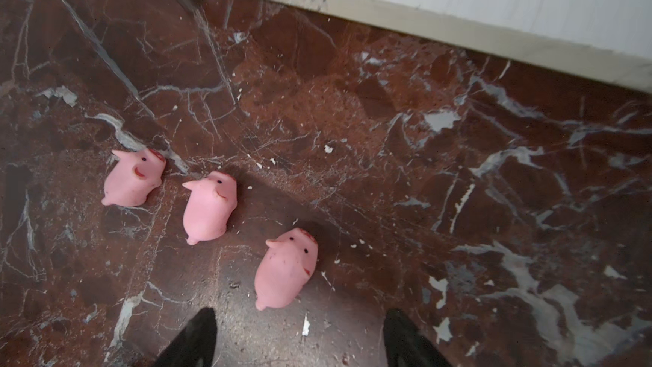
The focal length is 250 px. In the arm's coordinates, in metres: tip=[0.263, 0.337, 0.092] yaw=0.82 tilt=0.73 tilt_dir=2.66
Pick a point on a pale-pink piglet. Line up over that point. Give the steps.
Pale-pink piglet: pixel (287, 265)
Going straight down, the gripper lands at: (322, 284)
Gap right in the picture: about -0.017 m
Gap up in the picture: about 0.013 m
Picture right, in the arm's axes = (cos(yaw), sin(yaw)) = (cos(0.82), sin(0.82)) = (0.682, 0.731)
Picture up, in the arm's axes = (-sin(yaw), cos(yaw)) = (-0.731, 0.682)
Move = gap right * picture right + gap up * picture up = -0.017 * (0.682, 0.731) + 0.013 * (-0.731, 0.682) = (-0.021, -0.004) m
Target = tip + move = (0.263, 0.337) + (-0.021, -0.004) = (0.242, 0.333) m
Length of the move = sqrt((-0.021)^2 + (-0.004)^2) = 0.021 m
Lined up before the move (within 0.02 m)? 0.021 >= 0.02, so no
